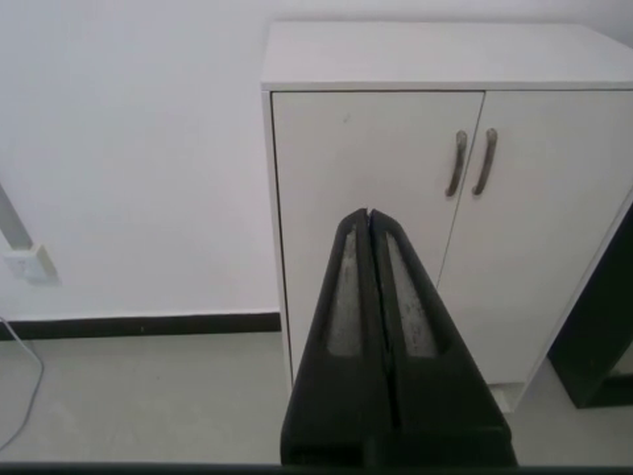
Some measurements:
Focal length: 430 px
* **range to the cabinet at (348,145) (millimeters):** 461
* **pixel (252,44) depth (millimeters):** 638
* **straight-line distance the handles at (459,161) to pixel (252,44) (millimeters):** 356
